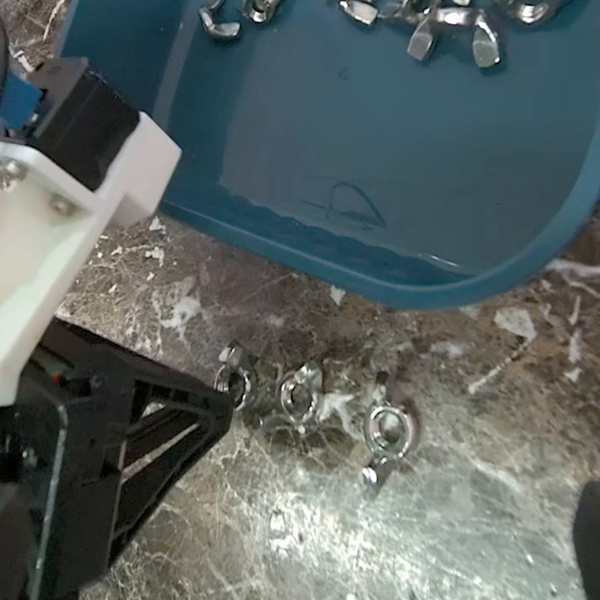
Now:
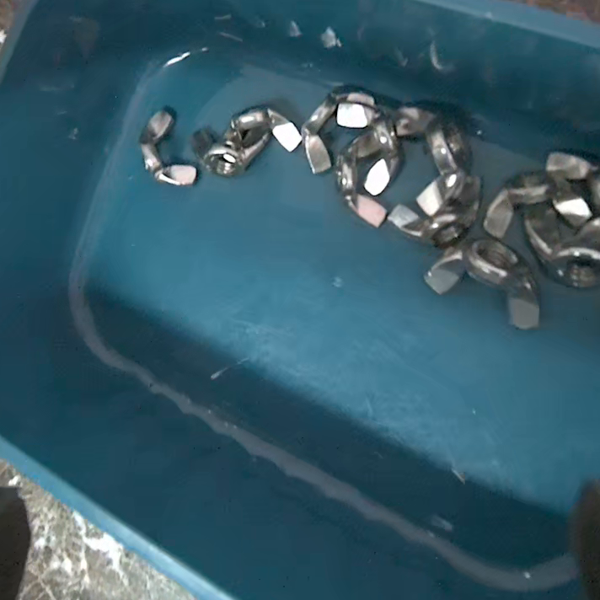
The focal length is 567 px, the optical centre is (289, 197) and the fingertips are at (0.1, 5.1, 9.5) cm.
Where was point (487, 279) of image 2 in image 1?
[456, 35]
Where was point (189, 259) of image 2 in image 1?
[235, 90]
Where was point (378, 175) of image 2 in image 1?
out of view
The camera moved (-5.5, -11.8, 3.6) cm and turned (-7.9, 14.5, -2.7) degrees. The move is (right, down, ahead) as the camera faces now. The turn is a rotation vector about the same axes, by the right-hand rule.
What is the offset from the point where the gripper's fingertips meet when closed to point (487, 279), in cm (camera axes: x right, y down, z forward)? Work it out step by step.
Match in image 1: (456, 35)
Lens distortion: small
Without the rotation = (456, 35) rotated by (7.9, -14.5, 2.7) degrees = (321, -40)
Shift in y = -40 - 279 = -319 px
Pixels from centre = -40 - 197 = -237 px
Depth = (focal length * move down - pixels from centre * move ahead) / shift = (567 * (-11.8) - (-237) * 3.6) / (-319) = (-6690.6 - (-853.2)) / (-319) = -5837.4 / (-319) = 18.3 cm
Right of the camera = (x - centre x) * depth / focal length = (487 - 289) * 18.3 / 567 = 6.4 cm
Down from the camera = (y - centre y) * depth / focal length = (279 - 197) * 18.3 / 567 = 2.6 cm
From the fingertips = (right, down, depth) - fingertips = (6.4, 2.6, 18.3) - (0.1, 5.1, 9.5) = (6.3, -2.5, 8.8) cm
If I closed now, would that point be between the fingertips? no
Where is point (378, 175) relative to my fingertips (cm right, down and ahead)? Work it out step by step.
Match in image 1: out of view, so can't triangulate
Estimated depth: about 21.0 cm
Right of the camera = (x - centre x) * depth / focal length = (378 - 289) * 21.0 / 567 = 3.3 cm
Down from the camera = (y - centre y) * depth / focal length = (175 - 197) * 21.0 / 567 = -0.8 cm
From the fingertips = (right, down, depth) - fingertips = (3.3, -0.8, 21.0) - (0.1, 5.1, 9.5) = (3.2, -5.9, 11.5) cm
If I closed now, would that point be between the fingertips? no
